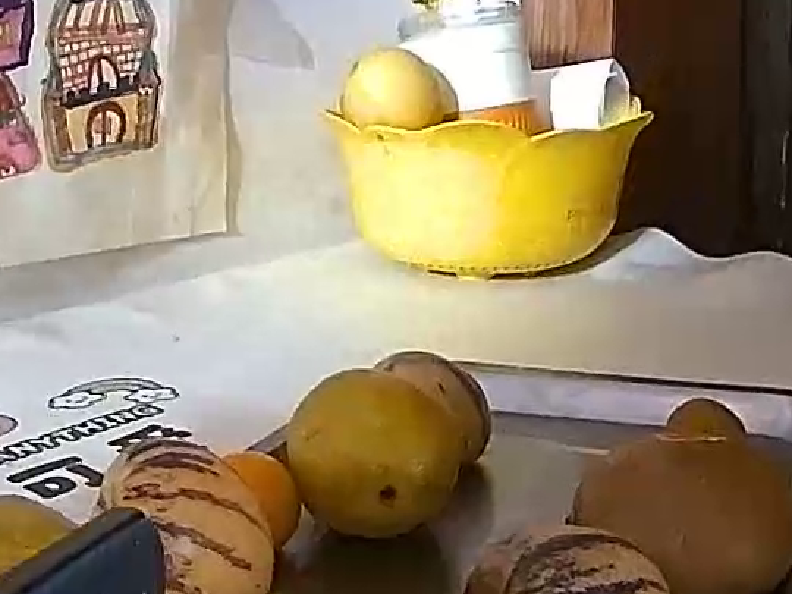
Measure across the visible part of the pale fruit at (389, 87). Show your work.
Real size ≈ 6.1 cm
Opposite edges: (345, 85), (450, 91)
Apparent size = sqrt((450 - 345)^2 + (91 - 85)^2) = 105 px
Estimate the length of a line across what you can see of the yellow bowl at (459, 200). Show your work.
Real size ≈ 16.4 cm
Opposite edges: (351, 195), (621, 190)
Apparent size = sqrt((621 - 351)^2 + (195 - 190)^2) = 270 px
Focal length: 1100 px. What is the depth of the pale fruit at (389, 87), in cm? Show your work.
Depth = focal length * real size / apparent size = 1100 * 6.1 / 105 = 63.9 cm
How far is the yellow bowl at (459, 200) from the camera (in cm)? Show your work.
Depth = focal length * real size / apparent size = 1100 * 16.4 / 270 = 66.8 cm
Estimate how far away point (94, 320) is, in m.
0.567
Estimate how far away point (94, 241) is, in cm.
59.3
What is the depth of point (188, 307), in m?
0.598
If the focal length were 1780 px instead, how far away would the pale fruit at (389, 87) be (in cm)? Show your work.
Depth = focal length * real size / apparent size = 1780 * 6.1 / 105 = 103.4 cm
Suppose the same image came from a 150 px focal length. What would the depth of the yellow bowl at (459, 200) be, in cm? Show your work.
Depth = focal length * real size / apparent size = 150 * 16.4 / 270 = 9.1 cm
